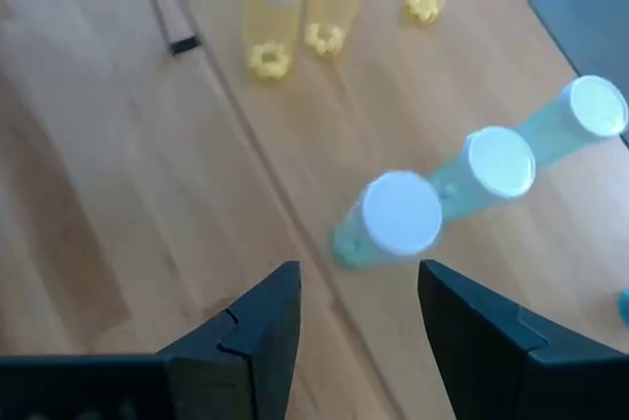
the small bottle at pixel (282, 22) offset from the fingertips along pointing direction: 0.089 metres
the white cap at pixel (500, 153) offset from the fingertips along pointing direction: 0.035 metres
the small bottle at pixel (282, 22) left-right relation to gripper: left
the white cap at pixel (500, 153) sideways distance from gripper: 0.049 metres to the right
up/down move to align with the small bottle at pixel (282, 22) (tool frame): 0.075 metres up
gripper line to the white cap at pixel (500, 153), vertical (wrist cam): 0.028 metres up
